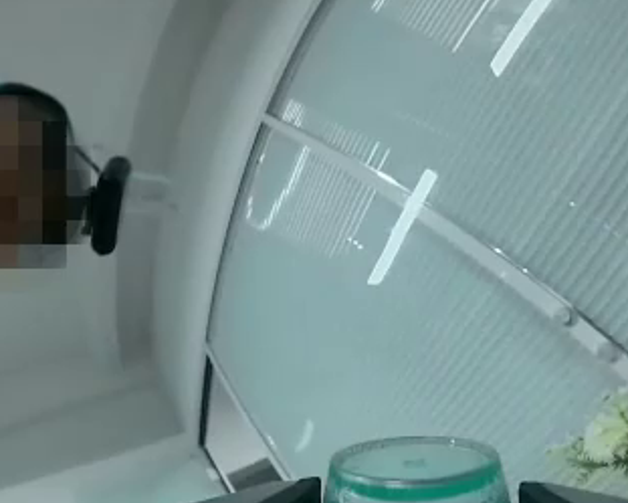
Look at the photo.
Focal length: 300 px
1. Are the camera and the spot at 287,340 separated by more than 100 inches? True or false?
False.
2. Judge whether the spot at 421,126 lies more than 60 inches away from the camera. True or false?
False.
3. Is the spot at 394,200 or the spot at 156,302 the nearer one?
The spot at 394,200.
